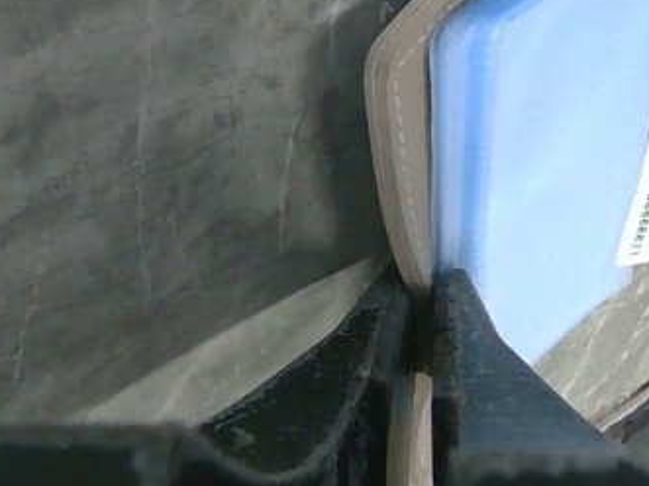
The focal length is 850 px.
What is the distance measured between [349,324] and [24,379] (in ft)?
0.162

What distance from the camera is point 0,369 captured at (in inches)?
5.03

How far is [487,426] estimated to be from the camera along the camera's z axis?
8.1 centimetres

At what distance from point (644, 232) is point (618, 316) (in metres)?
0.060

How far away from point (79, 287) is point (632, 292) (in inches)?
6.44

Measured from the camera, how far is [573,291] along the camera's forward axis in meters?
0.176

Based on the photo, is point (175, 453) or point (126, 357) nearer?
point (175, 453)

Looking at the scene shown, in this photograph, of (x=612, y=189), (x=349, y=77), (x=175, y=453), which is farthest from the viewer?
(x=612, y=189)

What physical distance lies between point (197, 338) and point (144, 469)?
11.1 centimetres

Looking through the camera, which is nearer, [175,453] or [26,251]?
[175,453]

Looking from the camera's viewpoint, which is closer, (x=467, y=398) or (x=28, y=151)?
(x=467, y=398)

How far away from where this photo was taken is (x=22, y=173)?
0.369 ft

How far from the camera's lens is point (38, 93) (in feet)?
0.354

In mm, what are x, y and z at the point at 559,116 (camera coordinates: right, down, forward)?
(40, -22, 139)

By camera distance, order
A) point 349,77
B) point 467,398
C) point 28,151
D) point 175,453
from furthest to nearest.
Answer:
point 349,77 → point 28,151 → point 467,398 → point 175,453

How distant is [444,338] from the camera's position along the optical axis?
108mm

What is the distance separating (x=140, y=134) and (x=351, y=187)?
0.041 m

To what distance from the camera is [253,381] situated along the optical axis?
16.0cm

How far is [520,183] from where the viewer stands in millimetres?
141

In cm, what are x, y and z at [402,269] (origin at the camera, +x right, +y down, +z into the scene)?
(1.3, 0.4, 13.6)

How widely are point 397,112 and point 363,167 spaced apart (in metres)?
0.026

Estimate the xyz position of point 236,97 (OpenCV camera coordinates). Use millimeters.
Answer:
(-12, -21, 124)

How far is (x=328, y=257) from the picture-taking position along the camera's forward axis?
153 millimetres
